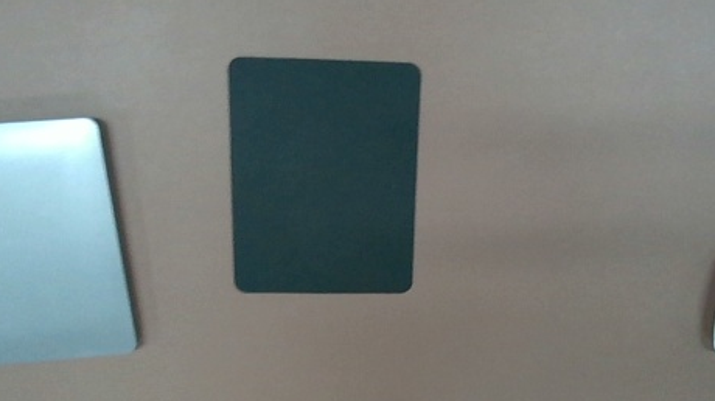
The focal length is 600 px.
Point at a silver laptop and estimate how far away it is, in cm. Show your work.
Position in the image: (11, 275)
Endpoints: (0, 123), (17, 361)
Apparent size = √((17 - 0)² + (361 - 123)²) = 239 px
True size ≈ 21.2 cm
Distance from the camera = focal length × true size / apparent size = 600 × 21.2 / 239 = 53.2 cm
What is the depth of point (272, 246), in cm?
54.7
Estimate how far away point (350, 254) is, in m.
0.556
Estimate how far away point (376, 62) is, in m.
0.518
